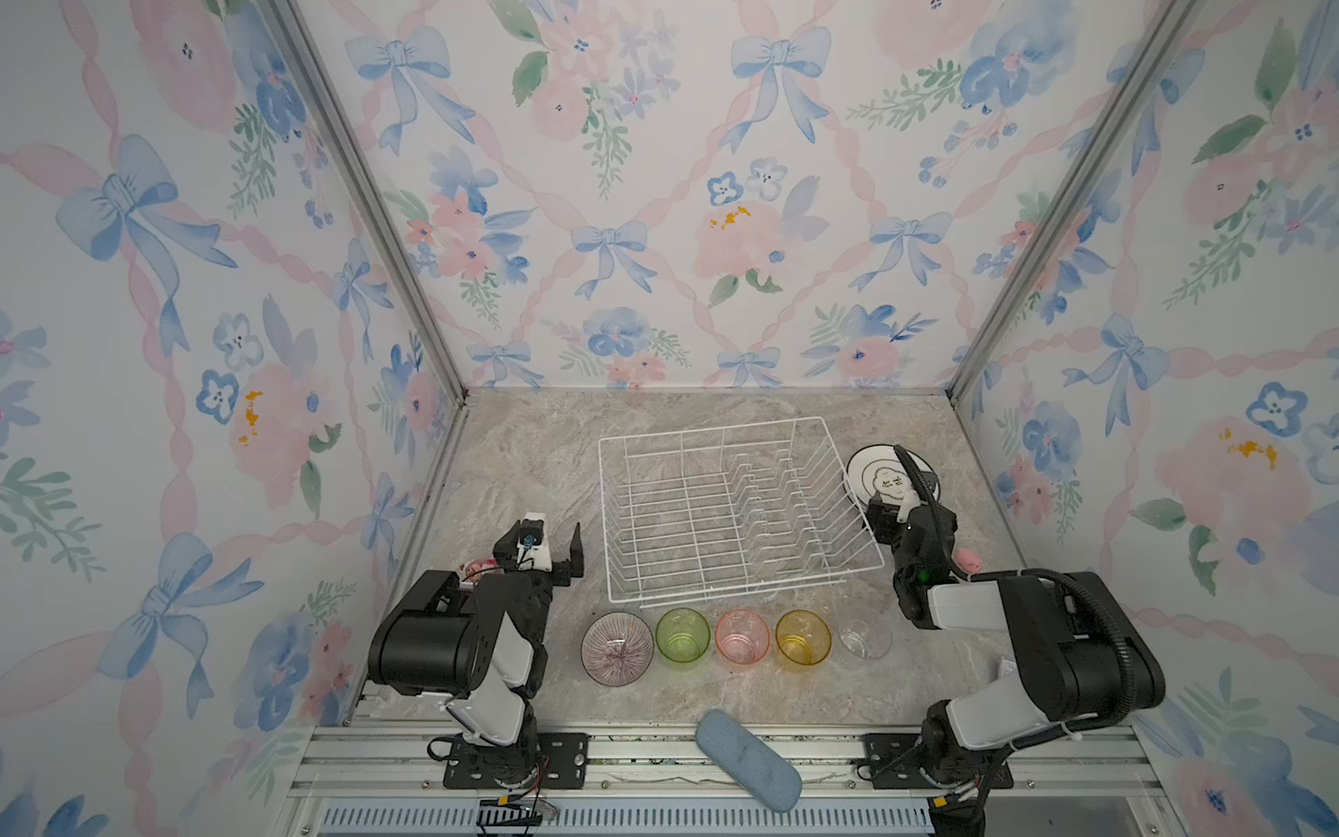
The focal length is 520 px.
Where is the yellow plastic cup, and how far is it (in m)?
(803, 637), 0.858 m
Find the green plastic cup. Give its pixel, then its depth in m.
(683, 634), 0.863 m
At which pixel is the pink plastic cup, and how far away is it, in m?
(743, 637), 0.863 m
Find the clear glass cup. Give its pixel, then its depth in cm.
(860, 639), 86.6 cm
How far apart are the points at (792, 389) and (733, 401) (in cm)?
16.6
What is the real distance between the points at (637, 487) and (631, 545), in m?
0.14
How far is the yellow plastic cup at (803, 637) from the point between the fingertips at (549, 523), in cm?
46.6
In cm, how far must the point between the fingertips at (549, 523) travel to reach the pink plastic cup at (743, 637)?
37.7
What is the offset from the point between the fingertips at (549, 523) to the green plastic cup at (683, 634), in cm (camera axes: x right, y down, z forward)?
22.9, 18.0, -2.5
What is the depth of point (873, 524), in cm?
87.5
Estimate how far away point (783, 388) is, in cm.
127.2
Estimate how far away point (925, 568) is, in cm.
73.5
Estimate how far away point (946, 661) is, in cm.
84.9
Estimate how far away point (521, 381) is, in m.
1.25
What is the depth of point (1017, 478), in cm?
105.8
